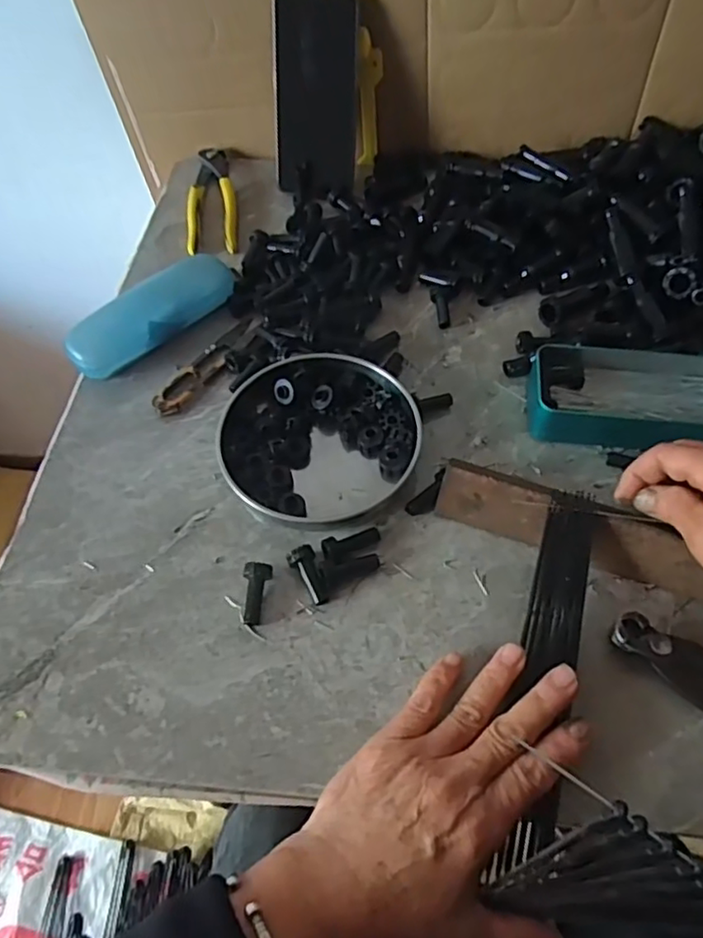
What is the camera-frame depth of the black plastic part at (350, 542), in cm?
40.4
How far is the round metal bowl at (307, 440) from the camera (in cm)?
44.3
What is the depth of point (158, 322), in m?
0.490
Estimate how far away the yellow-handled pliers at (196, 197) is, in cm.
61.9
